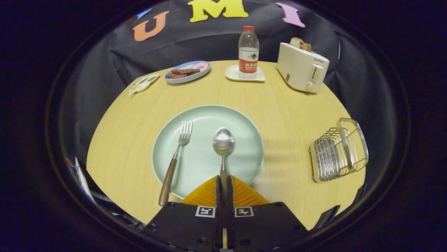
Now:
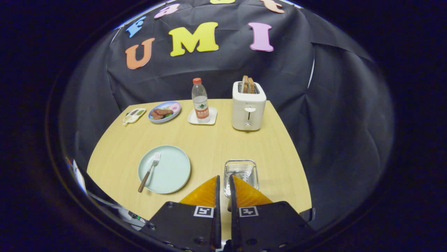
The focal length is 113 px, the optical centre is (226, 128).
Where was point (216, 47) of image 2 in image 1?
[246, 14]
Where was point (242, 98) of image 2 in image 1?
[307, 53]
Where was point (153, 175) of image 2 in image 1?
[182, 163]
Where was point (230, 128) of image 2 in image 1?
[286, 88]
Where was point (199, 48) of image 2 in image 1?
[225, 14]
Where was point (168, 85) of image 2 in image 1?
[188, 49]
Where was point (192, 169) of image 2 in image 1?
[257, 141]
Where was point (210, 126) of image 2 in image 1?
[260, 83]
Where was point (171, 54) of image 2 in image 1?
[191, 20]
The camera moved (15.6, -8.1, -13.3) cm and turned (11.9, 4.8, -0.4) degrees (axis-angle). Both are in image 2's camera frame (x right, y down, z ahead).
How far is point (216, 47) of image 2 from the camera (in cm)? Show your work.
In image 1: (246, 14)
Lens distortion: too large to triangulate
Depth ≈ 54.6 cm
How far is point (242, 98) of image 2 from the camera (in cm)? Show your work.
In image 1: (307, 53)
Lens distortion: too large to triangulate
Depth ≈ 36.1 cm
